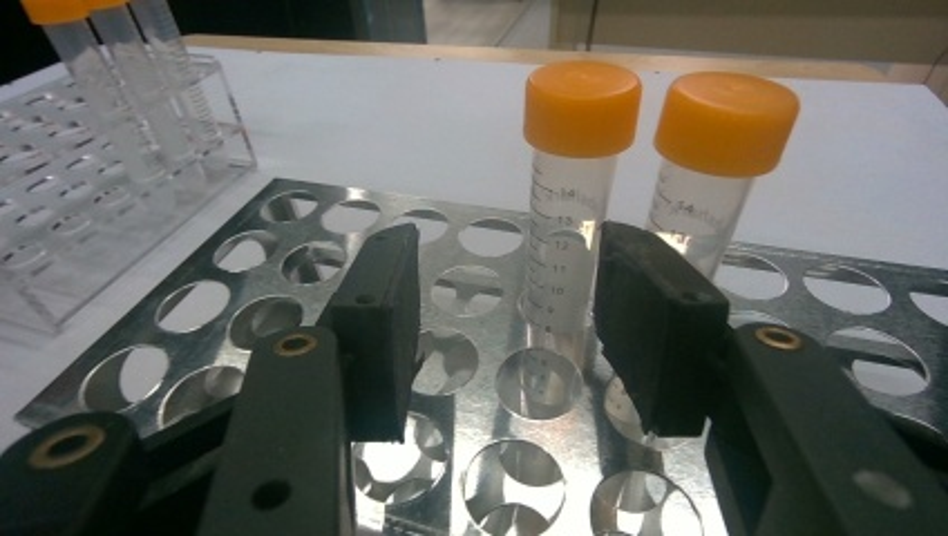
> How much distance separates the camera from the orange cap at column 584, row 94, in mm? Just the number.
81
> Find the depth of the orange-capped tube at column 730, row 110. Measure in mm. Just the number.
75
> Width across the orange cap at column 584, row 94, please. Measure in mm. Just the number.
19
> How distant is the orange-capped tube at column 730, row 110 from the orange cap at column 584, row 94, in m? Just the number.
0.023
